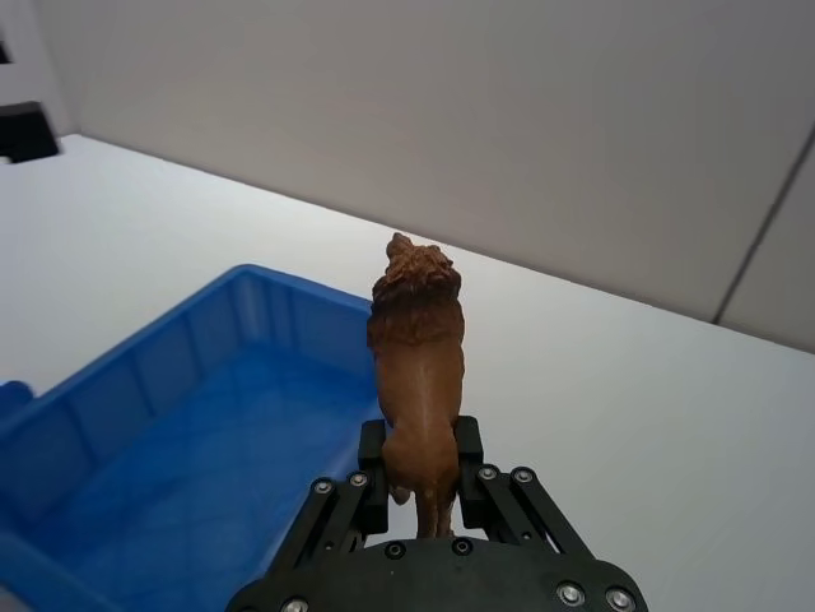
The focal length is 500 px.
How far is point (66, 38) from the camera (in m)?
0.72
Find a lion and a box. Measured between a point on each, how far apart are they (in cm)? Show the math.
Lion: pixel (417, 346), depth ≈ 16.2 cm
Box: pixel (167, 370), depth ≈ 35.0 cm
Offset across the image ≈ 17.3 cm
Depth offset = 35.0 - 16.2 = 18.8 cm
Total distance = √(offset across the image² + depth offset²) = √(17.3² + 18.8²) = 25.5 cm
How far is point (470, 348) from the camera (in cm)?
44.5
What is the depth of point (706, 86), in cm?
40.0
